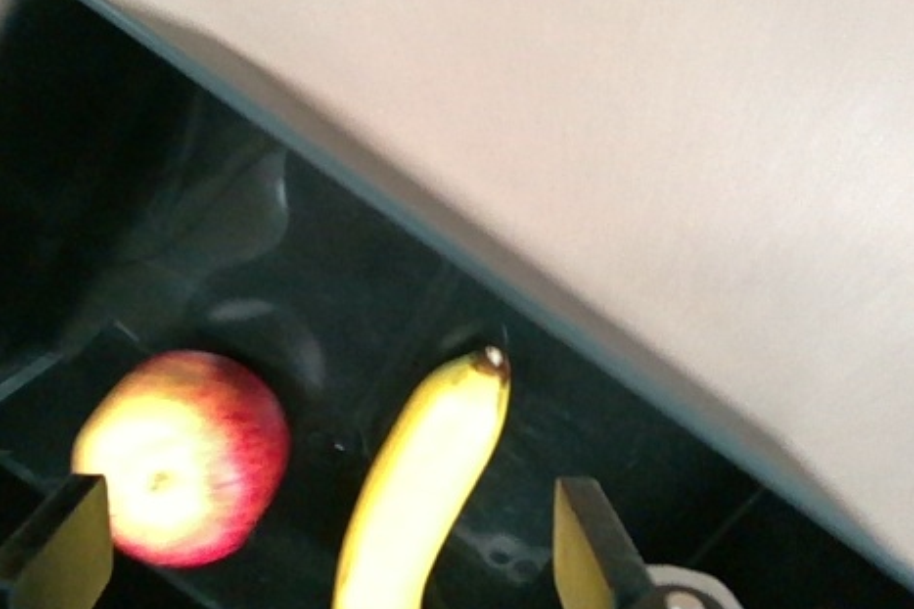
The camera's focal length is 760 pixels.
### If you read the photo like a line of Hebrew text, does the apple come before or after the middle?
after

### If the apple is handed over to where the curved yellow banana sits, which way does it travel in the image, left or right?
right

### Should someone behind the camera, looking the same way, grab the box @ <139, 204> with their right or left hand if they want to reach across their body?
right

